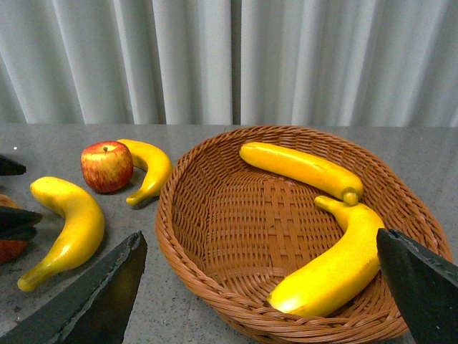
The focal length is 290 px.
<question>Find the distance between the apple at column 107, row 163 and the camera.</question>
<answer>It's about 37.8 centimetres away.</answer>
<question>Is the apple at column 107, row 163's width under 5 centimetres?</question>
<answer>no</answer>
